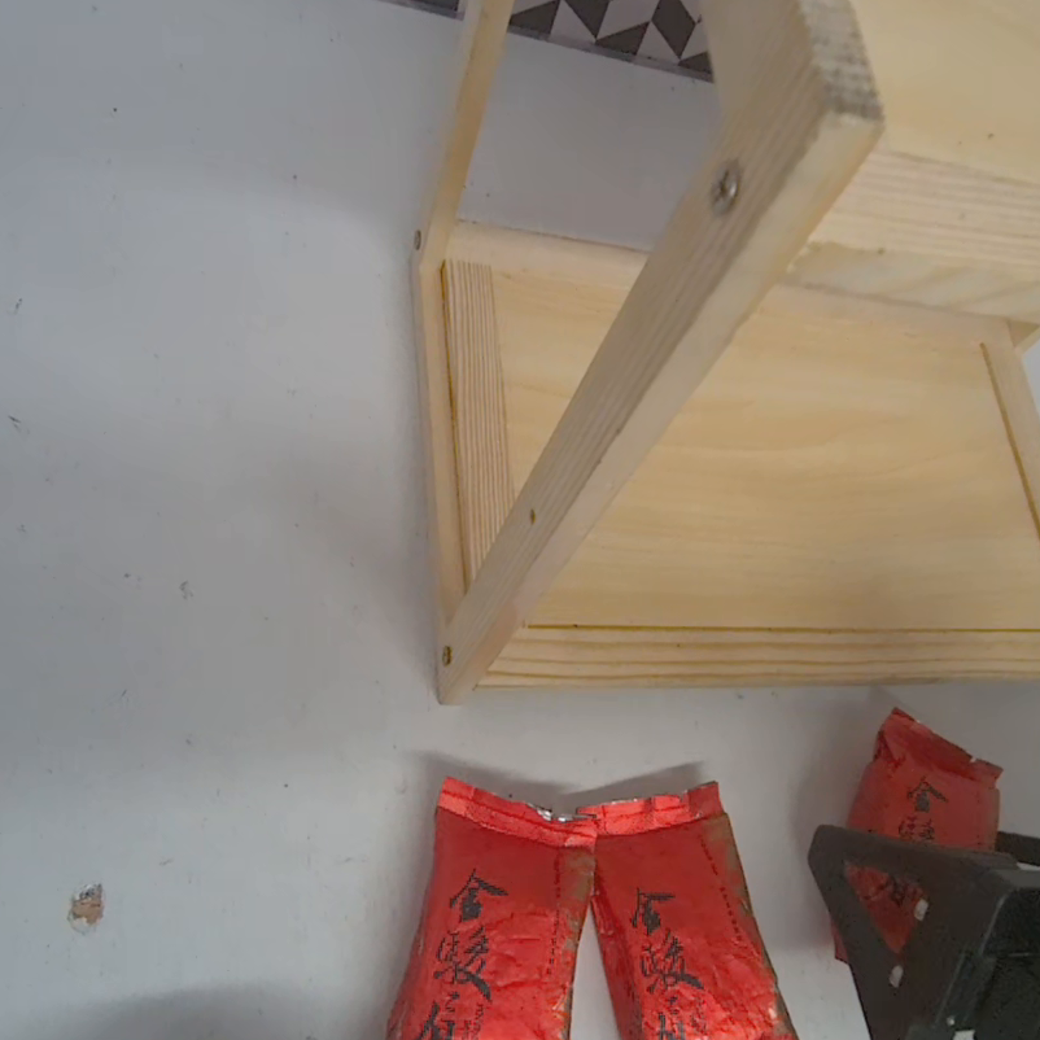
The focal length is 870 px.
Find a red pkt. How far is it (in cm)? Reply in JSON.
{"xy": [707, 1031], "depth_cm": 27.6}
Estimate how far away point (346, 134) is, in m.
0.382
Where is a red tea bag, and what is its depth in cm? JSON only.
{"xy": [923, 789], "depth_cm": 32.6}
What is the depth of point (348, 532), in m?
0.320
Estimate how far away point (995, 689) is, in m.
0.391
